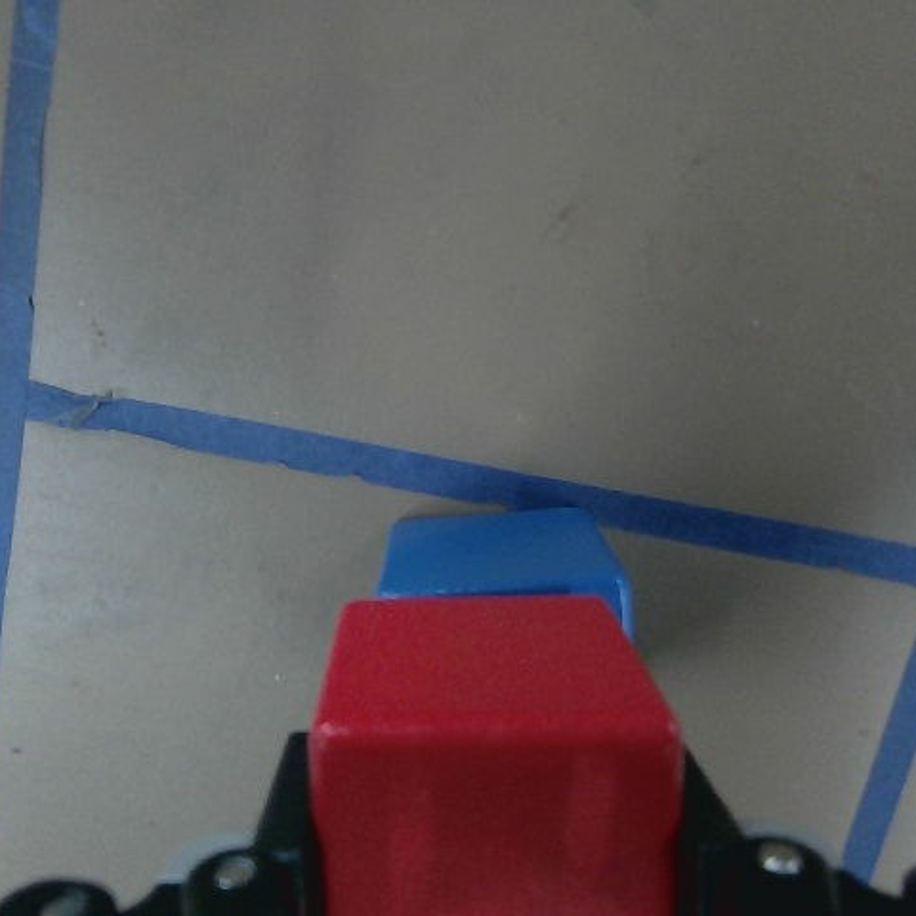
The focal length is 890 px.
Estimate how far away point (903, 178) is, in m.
0.20
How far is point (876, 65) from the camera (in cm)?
19.4
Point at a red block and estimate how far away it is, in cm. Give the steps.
Pixel: (497, 745)
Edge pixels: (312, 755), (682, 755)
Span in the image = 682 - 312 = 370 px
Physical span ~ 5.0 cm
Distance = focal length * physical span / span in the image = 890 * 5.0 / 370 = 12.0 cm
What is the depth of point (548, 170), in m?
0.20
